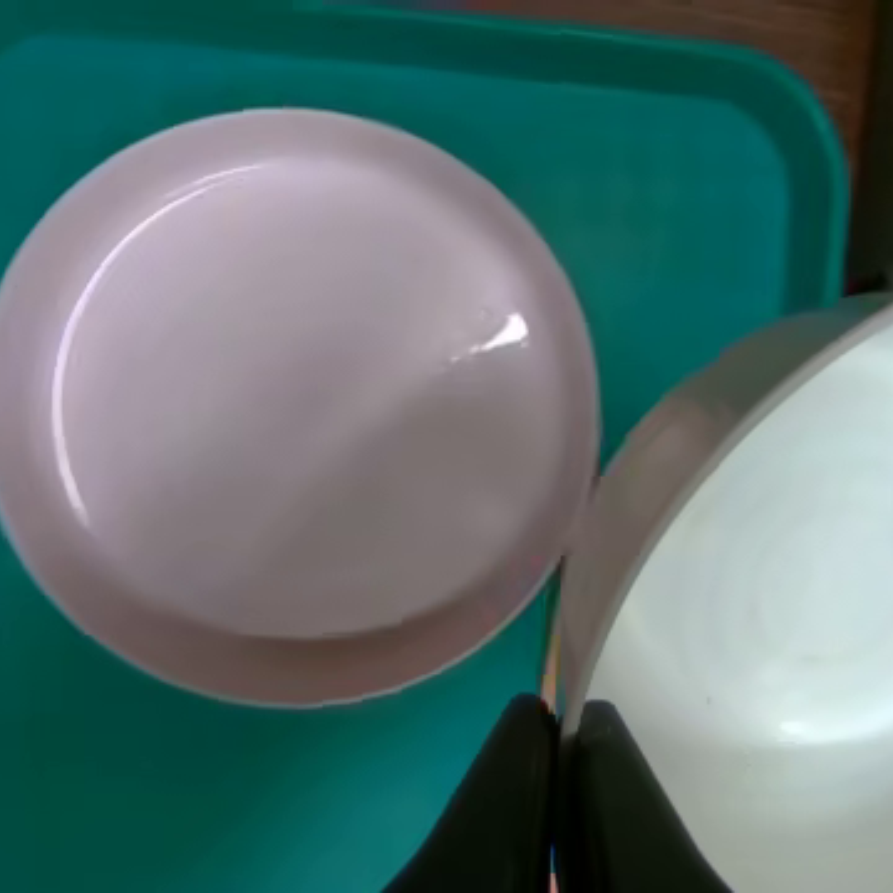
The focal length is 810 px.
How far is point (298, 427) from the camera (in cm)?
26.6
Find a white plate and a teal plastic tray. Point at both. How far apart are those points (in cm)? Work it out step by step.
White plate: at (288, 400), depth ~ 26.4 cm
Teal plastic tray: at (95, 782), depth ~ 27.3 cm
Difference in the image plane ~ 14.8 cm
Depth difference = 27.3 - 26.4 = 0.9 cm
Distance = sqrt(difference in the image plane**2 + depth difference**2) = sqrt(14.8**2 + 0.9**2) = 14.8 cm
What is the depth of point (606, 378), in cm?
28.7
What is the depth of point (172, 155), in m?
0.238
